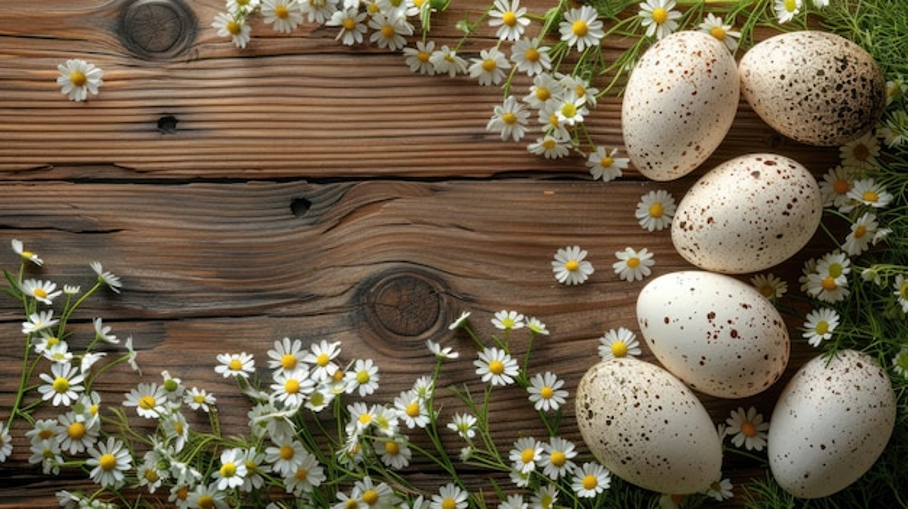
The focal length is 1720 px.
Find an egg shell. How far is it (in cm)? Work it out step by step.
Location: (747, 215)
Endpoints: (673, 242), (818, 187)
Apparent size = √((818 − 673)² + (242 − 187)²) = 155 px
True size ≈ 5.7 cm
Distance = focal length × true size / apparent size = 1720 × 5.7 / 155 = 63.3 cm
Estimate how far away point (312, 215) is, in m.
0.68
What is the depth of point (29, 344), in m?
0.66
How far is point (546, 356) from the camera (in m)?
0.67
